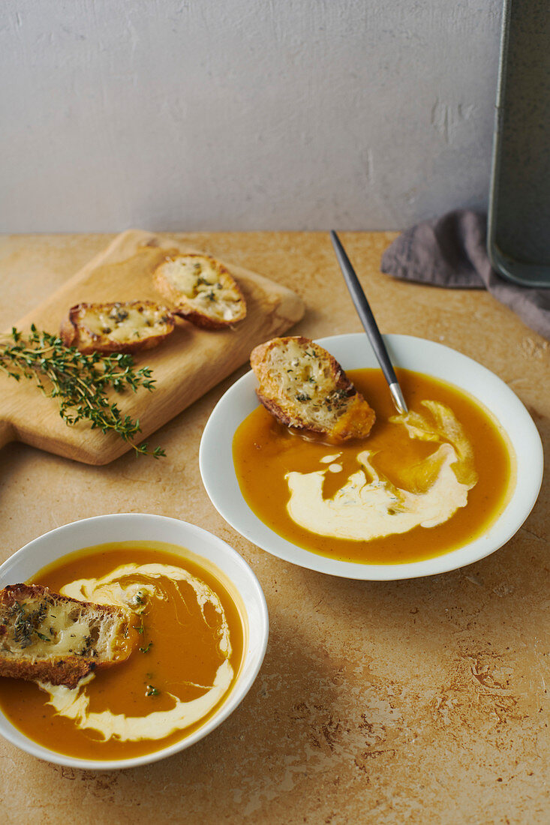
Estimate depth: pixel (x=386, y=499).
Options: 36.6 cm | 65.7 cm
65.7 cm
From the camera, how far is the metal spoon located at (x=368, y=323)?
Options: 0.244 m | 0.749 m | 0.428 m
0.749 m
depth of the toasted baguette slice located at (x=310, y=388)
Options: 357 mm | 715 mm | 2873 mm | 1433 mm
715 mm
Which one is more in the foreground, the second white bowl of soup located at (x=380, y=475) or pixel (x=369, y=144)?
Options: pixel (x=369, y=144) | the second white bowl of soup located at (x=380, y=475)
the second white bowl of soup located at (x=380, y=475)
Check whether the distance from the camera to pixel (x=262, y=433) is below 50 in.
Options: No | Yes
Yes
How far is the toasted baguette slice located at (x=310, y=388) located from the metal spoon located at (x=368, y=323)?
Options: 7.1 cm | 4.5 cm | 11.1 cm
7.1 cm
